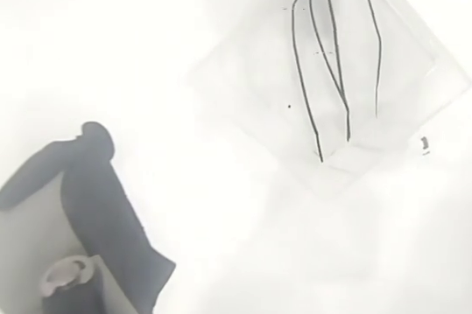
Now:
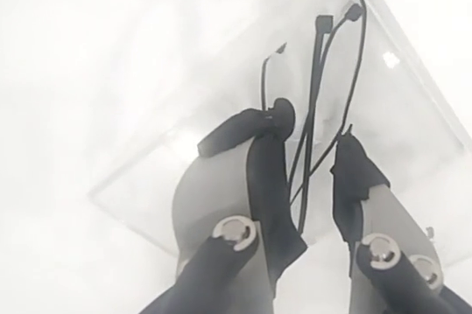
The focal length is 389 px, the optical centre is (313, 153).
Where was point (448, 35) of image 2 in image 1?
out of view
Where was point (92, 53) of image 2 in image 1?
[179, 12]
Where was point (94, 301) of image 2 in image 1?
[171, 221]
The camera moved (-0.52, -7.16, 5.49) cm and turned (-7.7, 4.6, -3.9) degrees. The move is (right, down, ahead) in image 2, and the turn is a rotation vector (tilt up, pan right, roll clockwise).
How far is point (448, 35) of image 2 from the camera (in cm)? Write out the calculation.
Same point in image 1: out of view, so can't triangulate
Depth by eye: about 13.1 cm
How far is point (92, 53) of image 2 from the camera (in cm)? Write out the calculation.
Same point in image 1: (179, 12)
Lens distortion: small
Without the rotation = (179, 12) rotated by (7.7, -4.6, 3.9) degrees = (146, -67)
Parallax in y = -67 - 53 = -120 px
Pixels from centre = -67 - 153 = -220 px
Depth = (focal length * move down - pixels from centre * move ahead) / parallax = (389 * (-7.16) - (-220) * 5.49) / (-120) = (-2785.24 - (-1207.8)) / (-120) = -1577.44 / (-120) = 13.1 cm
